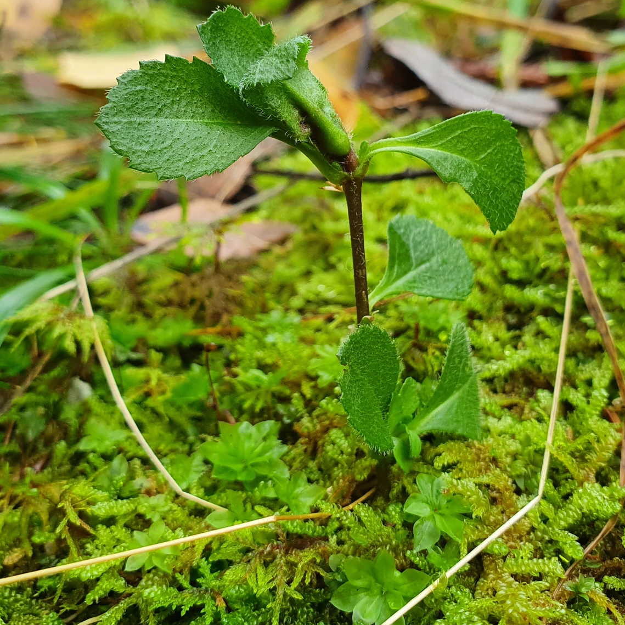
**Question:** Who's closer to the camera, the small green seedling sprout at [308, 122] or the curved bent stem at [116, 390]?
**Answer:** the small green seedling sprout

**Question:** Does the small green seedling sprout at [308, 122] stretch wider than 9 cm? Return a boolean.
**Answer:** false

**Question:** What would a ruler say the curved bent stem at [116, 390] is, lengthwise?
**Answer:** 4.7 cm

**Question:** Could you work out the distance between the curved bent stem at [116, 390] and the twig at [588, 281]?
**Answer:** 8.1 cm

